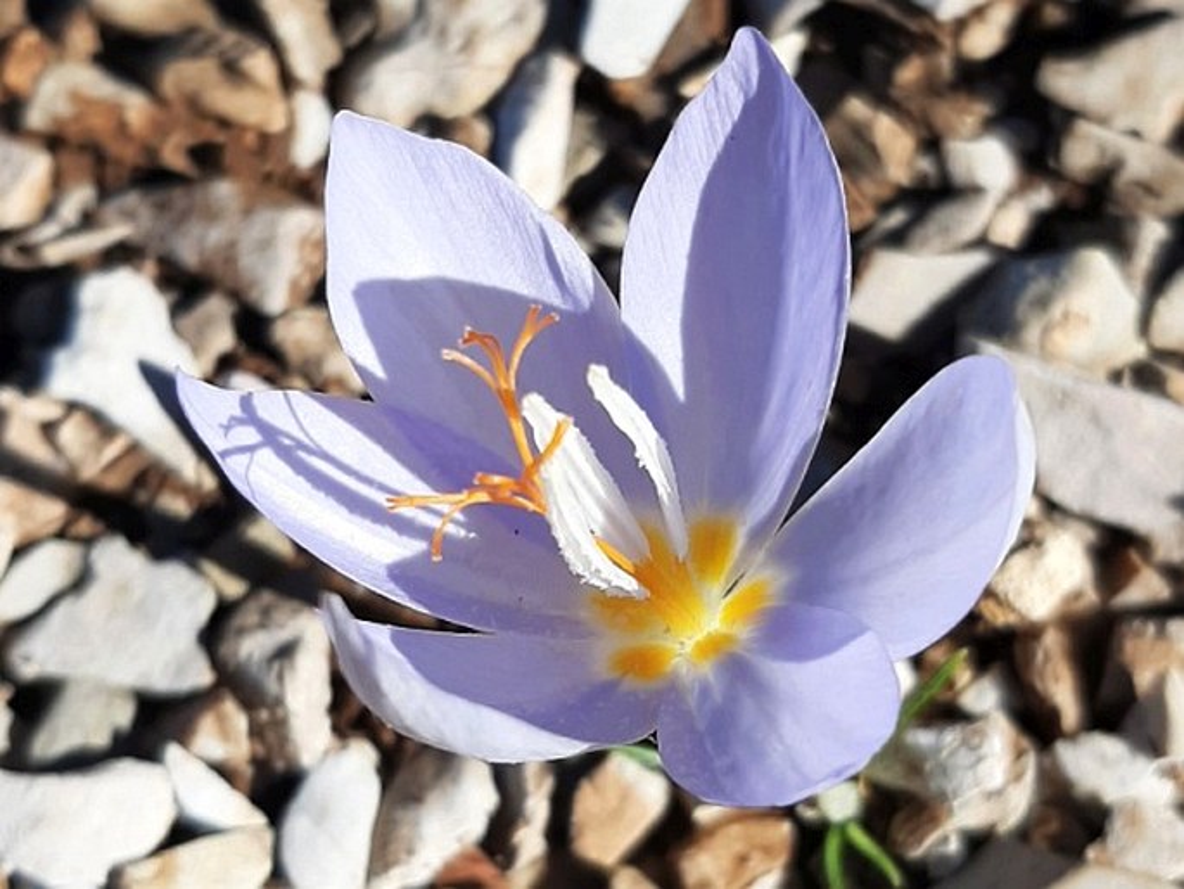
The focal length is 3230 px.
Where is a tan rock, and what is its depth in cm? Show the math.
Location: (230, 237)
Opposite edges: (108, 201), (324, 267)
Apparent size = √((324 − 108)² + (267 − 201)²) = 226 px
Real size ≈ 2.0 cm
Depth = focal length × real size / apparent size = 3230 × 2.0 / 226 = 28.6 cm
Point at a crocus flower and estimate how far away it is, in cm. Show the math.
Location: (623, 460)
Opposite edges: (332, 315), (961, 613)
Apparent size = √((961 − 332)² + (613 − 315)²) = 696 px
Real size ≈ 5.1 cm
Depth = focal length × real size / apparent size = 3230 × 5.1 / 696 = 23.7 cm
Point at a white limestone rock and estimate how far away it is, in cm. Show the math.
Location: (123, 360)
Opposite edges: (85, 275), (190, 481)
Apparent size = √((190 − 85)² + (481 − 275)²) = 231 px
Real size ≈ 2.0 cm
Depth = focal length × real size / apparent size = 3230 × 2.0 / 231 = 28.0 cm
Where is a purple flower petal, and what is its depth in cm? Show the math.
Location: (740, 289)
Opposite edges: (744, 30), (751, 538)
Apparent size = √((751 − 744)² + (538 − 30)²) = 508 px
Real size ≈ 3.7 cm
Depth = focal length × real size / apparent size = 3230 × 3.7 / 508 = 23.5 cm
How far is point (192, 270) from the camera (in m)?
0.291
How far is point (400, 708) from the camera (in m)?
0.215
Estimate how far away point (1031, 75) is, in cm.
29.6
